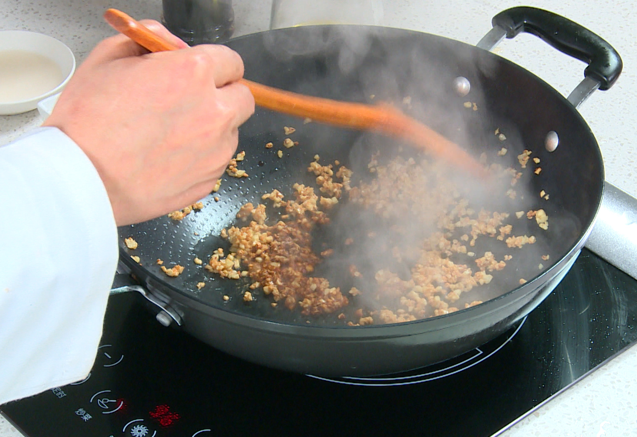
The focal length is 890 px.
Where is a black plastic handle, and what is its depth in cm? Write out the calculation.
Position in the image: (565, 41)
Edges: (505, 10), (621, 70)
Span in pixels = √((621 - 505)² + (70 - 10)²) = 131 px
Actual span ≈ 8.6 cm
Distance from the camera = focal length · actual span / span in pixels = 890 · 8.6 / 131 = 58.4 cm
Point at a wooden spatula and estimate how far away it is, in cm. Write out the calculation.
Position in the image: (323, 106)
Edges: (104, 16), (483, 172)
Span in pixels = √((483 - 104)² + (172 - 16)²) = 410 px
Actual span ≈ 26.9 cm
Distance from the camera = focal length · actual span / span in pixels = 890 · 26.9 / 410 = 58.4 cm
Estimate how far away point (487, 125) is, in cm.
63.7
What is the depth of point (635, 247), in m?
0.56
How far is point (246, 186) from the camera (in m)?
0.65
